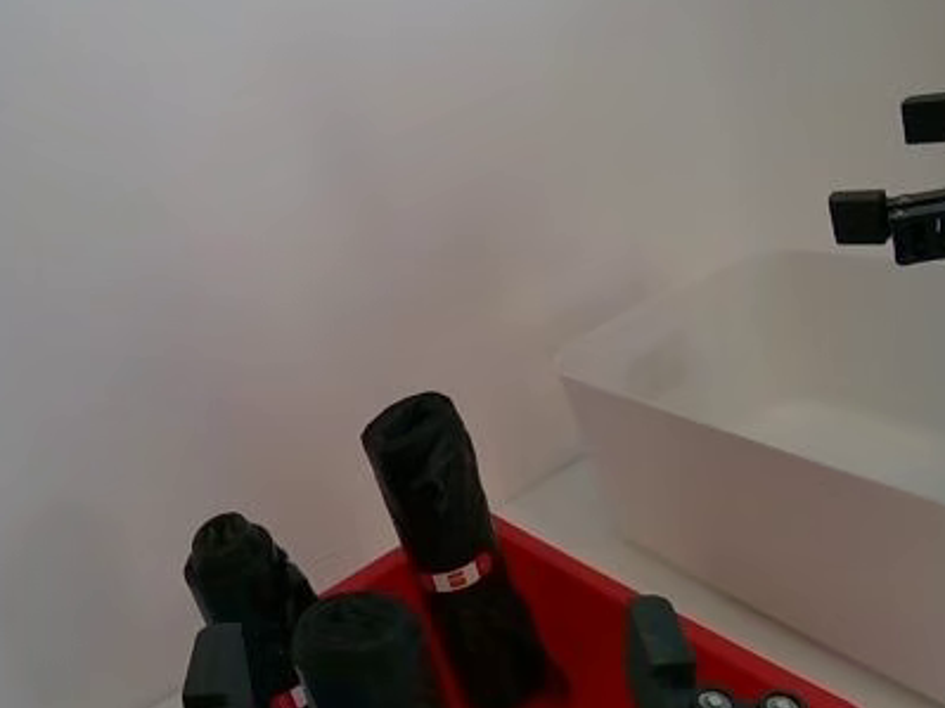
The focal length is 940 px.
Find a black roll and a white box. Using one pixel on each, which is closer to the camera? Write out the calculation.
Black roll: at (418, 443), depth ≈ 39.5 cm
White box: at (823, 429), depth ≈ 59.1 cm
Compare the depths: 39.5 < 59.1
Closer to the camera: black roll
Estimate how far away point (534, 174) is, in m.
0.603
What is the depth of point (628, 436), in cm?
48.6
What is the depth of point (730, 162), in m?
0.683
